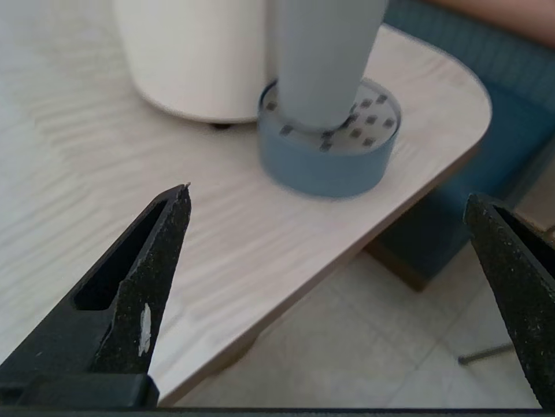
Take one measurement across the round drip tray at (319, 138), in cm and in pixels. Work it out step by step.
Actual size ≈ 11.1 cm
Edge pixels: (259, 140), (395, 137)
Size in the image = √((395 - 259)² + (140 - 137)²) = 136 px
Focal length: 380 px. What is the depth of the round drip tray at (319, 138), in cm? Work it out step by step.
Distance = focal length · actual size / size in the image = 380 · 11.1 / 136 = 31.0 cm
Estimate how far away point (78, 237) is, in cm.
27.2
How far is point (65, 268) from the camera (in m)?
0.254
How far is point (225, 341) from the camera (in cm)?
23.0
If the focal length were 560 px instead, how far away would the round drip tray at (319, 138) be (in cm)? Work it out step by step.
Distance = focal length · actual size / size in the image = 560 · 11.1 / 136 = 45.7 cm
